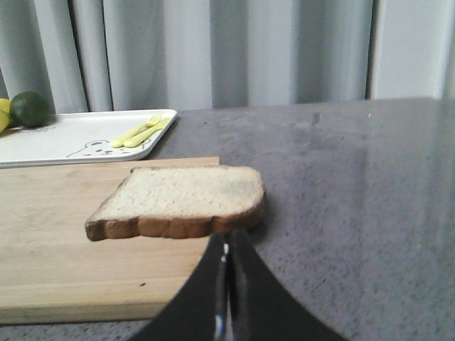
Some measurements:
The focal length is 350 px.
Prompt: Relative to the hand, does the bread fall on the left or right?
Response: left

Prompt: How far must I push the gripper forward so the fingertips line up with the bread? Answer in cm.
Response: 16.6 centimeters

